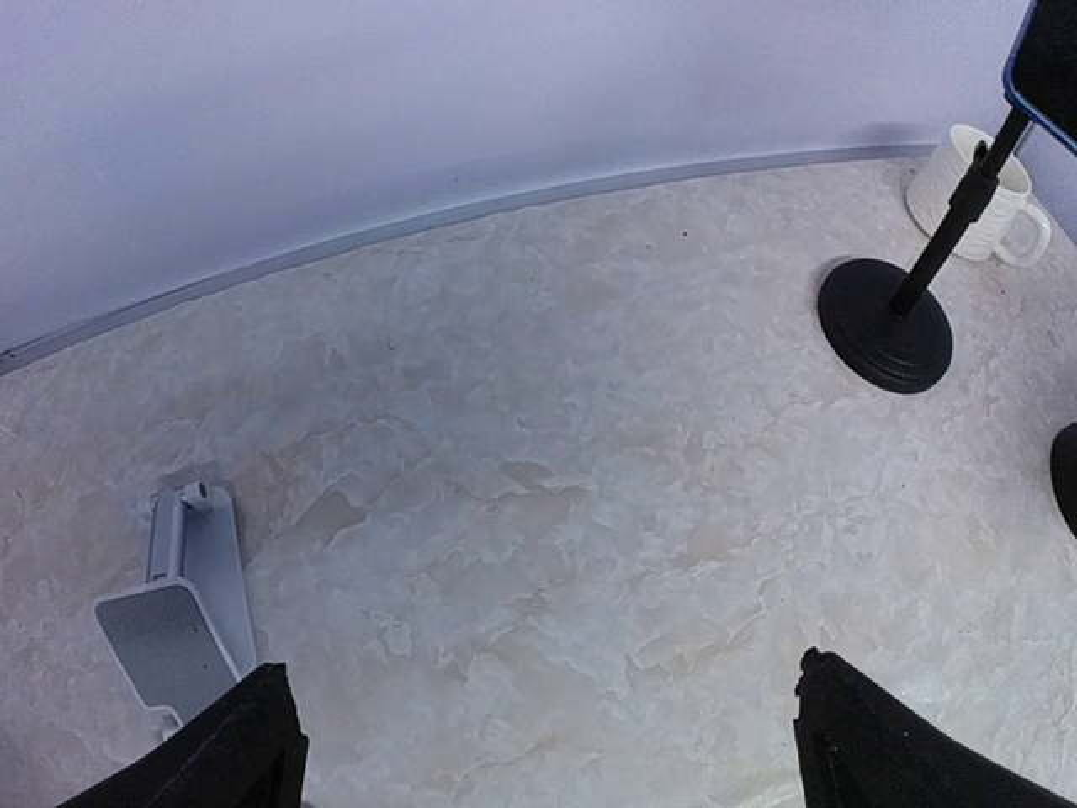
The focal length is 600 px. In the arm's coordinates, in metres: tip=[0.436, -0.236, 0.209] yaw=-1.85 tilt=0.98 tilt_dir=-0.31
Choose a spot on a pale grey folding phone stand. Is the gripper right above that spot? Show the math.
Pale grey folding phone stand: pixel (177, 630)
Going straight down, the gripper lands at: (530, 712)
Offset right in the image ~ -0.166 m
Offset up in the image ~ 0.023 m
Image right, in the arm's axes = (cos(yaw), sin(yaw)) = (cos(-1.85), sin(-1.85)) = (-0.276, -0.961)
Image up, in the arm's axes = (-sin(yaw), cos(yaw)) = (0.961, -0.276)
Move = offset right * image right + offset up * image up = -0.166 * (-0.276, -0.961) + 0.023 * (0.961, -0.276) = (0.068, 0.153) m
Goal = tip + move = (0.436, -0.236) + (0.068, 0.153) = (0.504, -0.083) m
Distance to move = sqrt(0.068**2 + 0.153**2) = 0.167 m
Lined up (within 0.02 m)? 0.167 >= 0.02, so no
